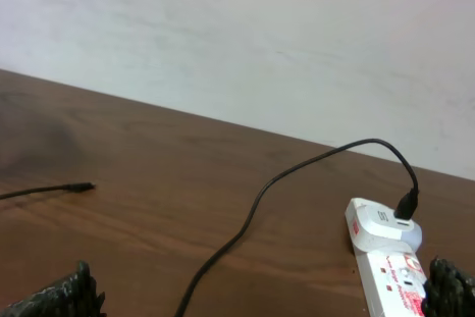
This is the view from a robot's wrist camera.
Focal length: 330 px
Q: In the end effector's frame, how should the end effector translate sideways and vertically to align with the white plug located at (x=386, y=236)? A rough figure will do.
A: Right: 5 inches, down: 5 inches
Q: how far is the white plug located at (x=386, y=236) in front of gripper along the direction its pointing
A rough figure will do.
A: 8 inches
